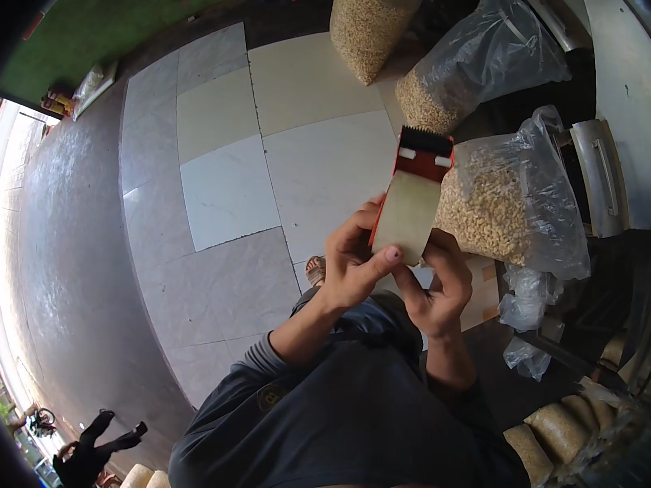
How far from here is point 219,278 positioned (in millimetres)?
1542

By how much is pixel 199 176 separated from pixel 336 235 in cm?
164.4

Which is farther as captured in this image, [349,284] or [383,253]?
[349,284]

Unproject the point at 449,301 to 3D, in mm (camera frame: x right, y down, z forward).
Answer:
(126, 59, 231)

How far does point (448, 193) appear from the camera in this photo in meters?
0.71

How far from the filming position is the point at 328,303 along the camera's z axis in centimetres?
29.6

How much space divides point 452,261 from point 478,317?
1802 mm

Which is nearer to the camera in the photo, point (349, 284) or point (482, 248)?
point (349, 284)

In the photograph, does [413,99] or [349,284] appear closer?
[349,284]

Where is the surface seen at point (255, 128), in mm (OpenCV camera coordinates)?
(-488, -777, 1523)

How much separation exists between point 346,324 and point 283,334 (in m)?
0.18

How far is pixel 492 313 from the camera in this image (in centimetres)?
156.7

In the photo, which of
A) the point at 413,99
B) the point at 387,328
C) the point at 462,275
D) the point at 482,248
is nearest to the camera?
the point at 462,275

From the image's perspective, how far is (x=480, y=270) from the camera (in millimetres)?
1572

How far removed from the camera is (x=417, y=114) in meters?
1.25

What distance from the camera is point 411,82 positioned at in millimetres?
1123

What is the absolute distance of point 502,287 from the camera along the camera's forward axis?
1581 millimetres

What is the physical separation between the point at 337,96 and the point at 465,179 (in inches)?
48.91

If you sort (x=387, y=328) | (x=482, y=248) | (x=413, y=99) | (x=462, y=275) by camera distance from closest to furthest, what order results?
(x=462, y=275) < (x=387, y=328) < (x=482, y=248) < (x=413, y=99)

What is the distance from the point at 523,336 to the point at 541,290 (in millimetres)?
451

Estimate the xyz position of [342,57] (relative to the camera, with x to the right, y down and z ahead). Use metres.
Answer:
(0.084, -1.280, 1.372)

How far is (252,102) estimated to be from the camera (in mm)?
1501

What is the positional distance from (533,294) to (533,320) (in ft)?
0.76
